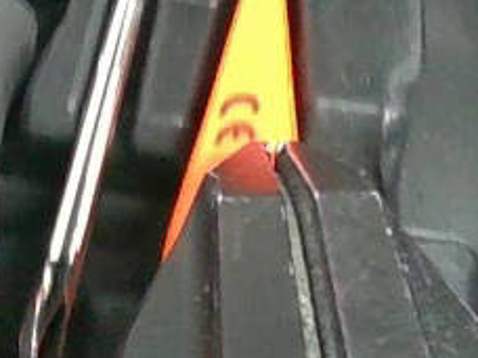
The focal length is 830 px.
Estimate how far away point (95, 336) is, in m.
0.106
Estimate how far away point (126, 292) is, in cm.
11.1
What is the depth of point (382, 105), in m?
0.119
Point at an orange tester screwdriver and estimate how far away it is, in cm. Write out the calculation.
Pixel: (252, 105)
Opposite edges: (217, 72), (294, 94)
Apparent span = sqrt((294 - 217)^2 + (94 - 72)^2) = 80 px
Real span: about 1.1 cm
Depth = focal length * real span / apparent span = 830 * 1.1 / 80 = 11.4 cm
